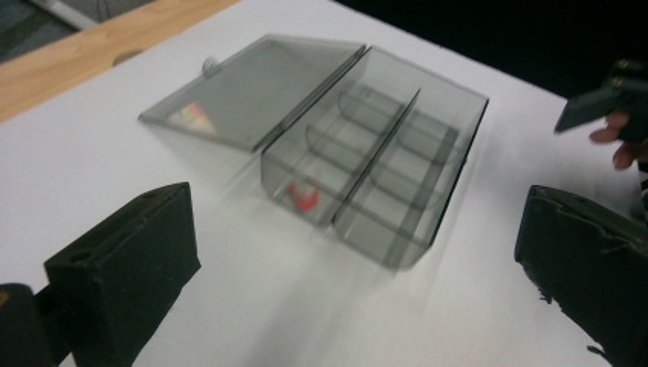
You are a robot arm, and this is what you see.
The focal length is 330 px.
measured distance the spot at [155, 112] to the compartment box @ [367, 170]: 18.9 centimetres
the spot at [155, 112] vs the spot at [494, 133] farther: the spot at [494, 133]
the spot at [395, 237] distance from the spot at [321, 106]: 13.3 centimetres
